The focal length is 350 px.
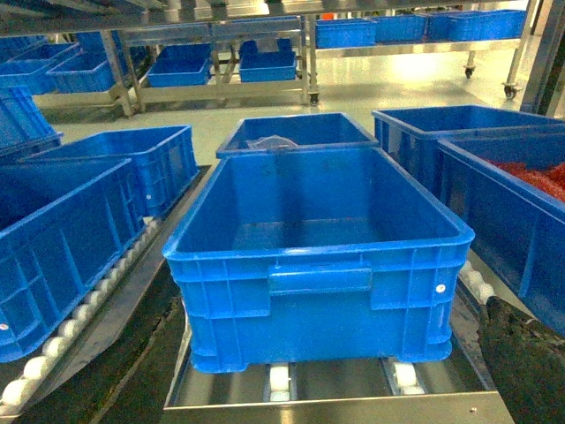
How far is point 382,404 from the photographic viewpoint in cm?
35.3

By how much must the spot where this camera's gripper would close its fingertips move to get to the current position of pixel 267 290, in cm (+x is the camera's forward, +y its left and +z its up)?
(26.4, 3.3, -5.1)

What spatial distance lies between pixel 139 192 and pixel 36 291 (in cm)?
38.4

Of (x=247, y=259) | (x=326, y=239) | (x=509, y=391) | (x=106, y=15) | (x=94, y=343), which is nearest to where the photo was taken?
(x=509, y=391)

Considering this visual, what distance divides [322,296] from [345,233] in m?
0.385

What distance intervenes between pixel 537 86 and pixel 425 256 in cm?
90.9

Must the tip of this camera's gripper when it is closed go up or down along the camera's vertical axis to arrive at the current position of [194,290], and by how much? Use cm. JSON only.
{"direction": "down", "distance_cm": 5.1}

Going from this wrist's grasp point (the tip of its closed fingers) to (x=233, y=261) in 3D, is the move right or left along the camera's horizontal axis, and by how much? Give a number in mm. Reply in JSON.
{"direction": "left", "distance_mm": 65}

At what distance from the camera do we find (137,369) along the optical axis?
0.075 metres

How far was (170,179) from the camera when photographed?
94.5 centimetres

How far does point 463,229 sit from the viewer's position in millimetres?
365

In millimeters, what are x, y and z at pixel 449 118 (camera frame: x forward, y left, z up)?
(1106, -502, 315)

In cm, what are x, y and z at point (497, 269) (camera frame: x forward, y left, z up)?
(56.9, -33.6, -8.3)

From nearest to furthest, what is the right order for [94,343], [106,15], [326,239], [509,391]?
[509,391] < [94,343] < [326,239] < [106,15]

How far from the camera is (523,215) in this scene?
0.481 meters

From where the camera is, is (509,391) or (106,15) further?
(106,15)

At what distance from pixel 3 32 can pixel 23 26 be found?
6.1 centimetres

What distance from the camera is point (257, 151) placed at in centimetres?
74.9

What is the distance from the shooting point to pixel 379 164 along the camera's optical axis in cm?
69.4

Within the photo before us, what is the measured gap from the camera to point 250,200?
30.44 inches

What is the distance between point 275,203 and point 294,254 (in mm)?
444

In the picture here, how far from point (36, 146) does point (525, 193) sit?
1.225 m

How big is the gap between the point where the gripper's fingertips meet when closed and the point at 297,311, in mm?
289

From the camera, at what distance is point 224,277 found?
0.356 m

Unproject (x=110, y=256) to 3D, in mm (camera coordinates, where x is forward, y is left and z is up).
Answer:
(668, 342, -72)

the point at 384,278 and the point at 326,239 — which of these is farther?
the point at 326,239
